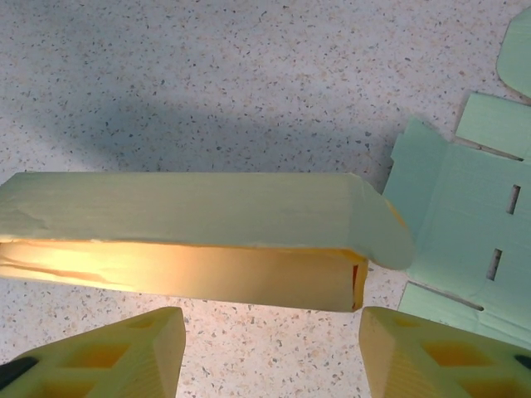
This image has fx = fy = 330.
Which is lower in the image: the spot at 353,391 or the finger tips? the spot at 353,391
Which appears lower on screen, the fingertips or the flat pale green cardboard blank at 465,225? the fingertips
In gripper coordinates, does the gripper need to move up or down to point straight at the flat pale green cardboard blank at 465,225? down
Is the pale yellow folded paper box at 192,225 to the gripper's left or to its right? left
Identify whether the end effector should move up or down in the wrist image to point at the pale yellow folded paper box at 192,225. up
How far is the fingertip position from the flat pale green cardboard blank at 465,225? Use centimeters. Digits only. 17.2
